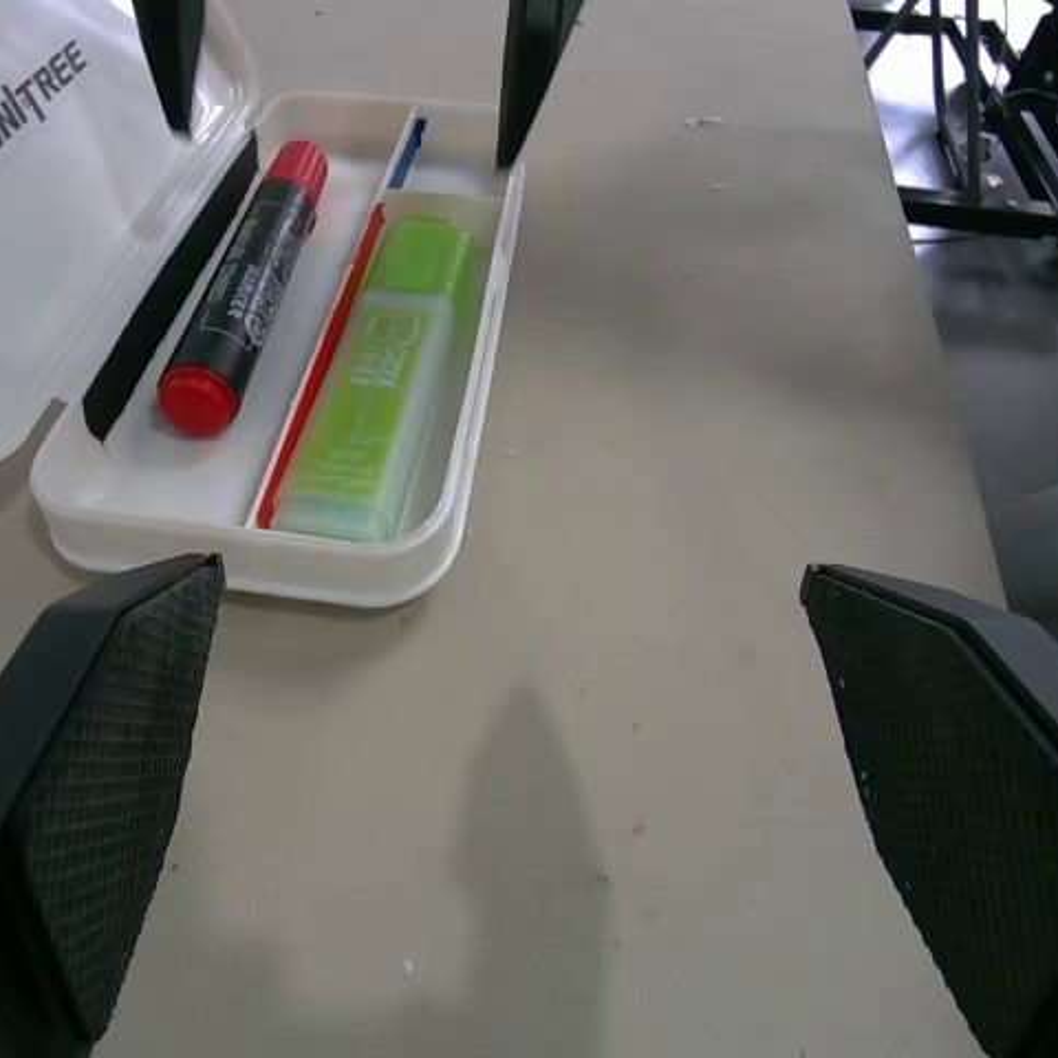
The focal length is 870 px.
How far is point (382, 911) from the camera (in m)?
0.139
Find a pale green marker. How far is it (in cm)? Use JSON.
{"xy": [347, 483], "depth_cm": 18.2}
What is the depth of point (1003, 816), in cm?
6.8
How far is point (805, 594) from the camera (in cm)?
10.7
